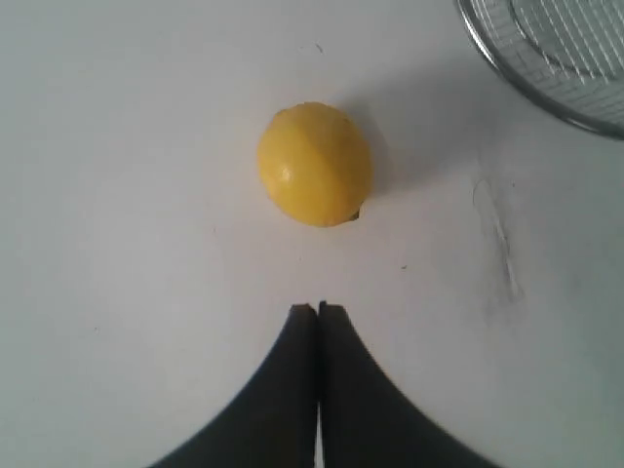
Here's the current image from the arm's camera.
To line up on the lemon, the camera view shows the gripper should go up.
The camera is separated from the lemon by 225 millimeters.
